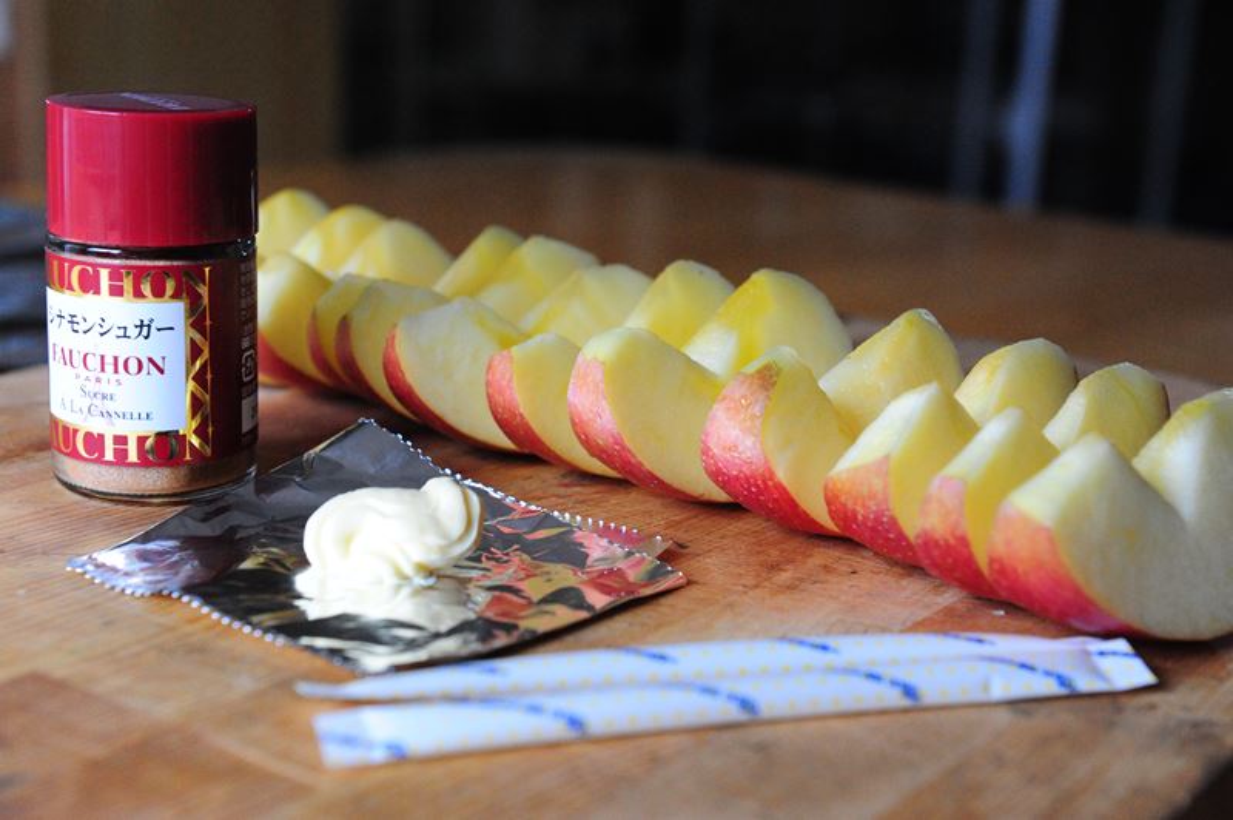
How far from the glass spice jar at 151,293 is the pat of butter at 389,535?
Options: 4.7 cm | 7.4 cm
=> 7.4 cm
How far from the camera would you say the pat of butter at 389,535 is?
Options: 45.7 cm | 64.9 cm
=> 45.7 cm
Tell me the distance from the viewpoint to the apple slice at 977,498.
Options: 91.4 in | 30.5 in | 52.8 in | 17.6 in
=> 17.6 in
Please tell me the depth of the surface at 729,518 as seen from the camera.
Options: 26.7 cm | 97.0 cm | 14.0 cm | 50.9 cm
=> 50.9 cm
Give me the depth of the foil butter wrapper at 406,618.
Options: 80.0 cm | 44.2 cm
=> 44.2 cm
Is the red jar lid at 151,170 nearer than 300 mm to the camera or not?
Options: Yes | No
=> No
